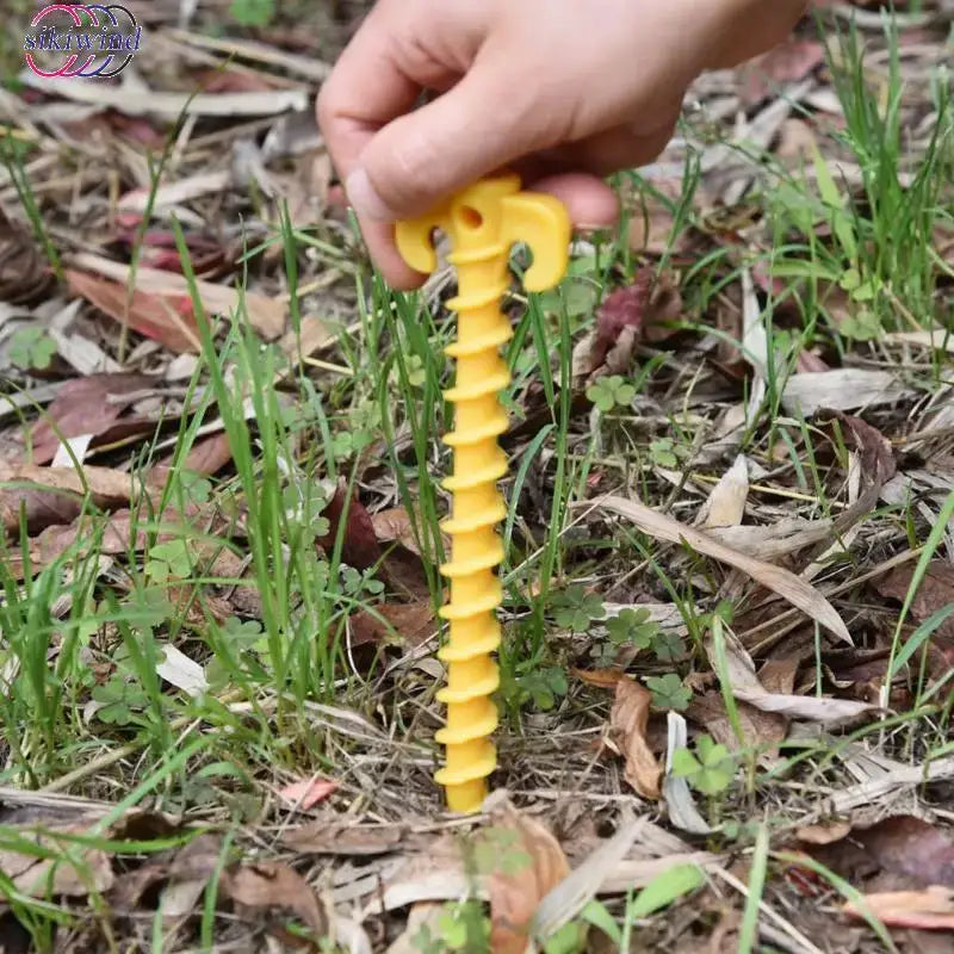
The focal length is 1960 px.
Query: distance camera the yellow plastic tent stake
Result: ~615 mm
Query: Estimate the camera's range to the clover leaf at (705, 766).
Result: ~641 mm
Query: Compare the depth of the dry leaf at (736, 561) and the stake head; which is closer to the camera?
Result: the stake head
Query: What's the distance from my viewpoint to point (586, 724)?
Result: ~705 mm
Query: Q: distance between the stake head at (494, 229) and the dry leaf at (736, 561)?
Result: ~186 mm
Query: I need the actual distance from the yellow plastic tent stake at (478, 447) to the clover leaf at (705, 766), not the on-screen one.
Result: ~130 mm
